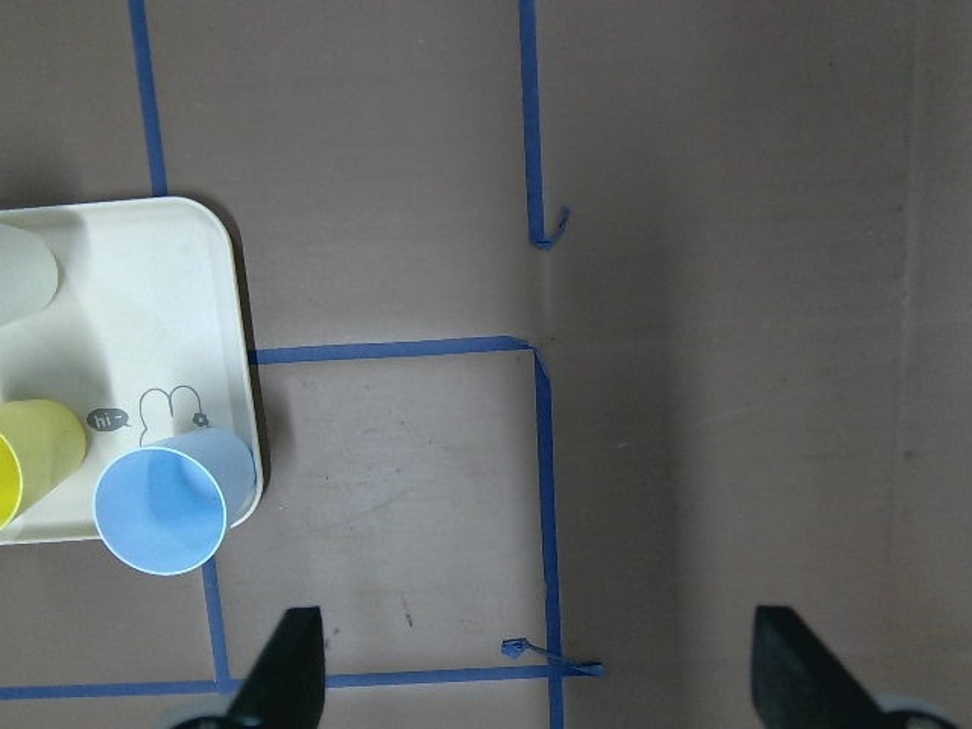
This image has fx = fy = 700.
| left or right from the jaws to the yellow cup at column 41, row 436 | left |
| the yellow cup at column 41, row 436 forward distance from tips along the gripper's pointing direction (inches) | 10.4 |
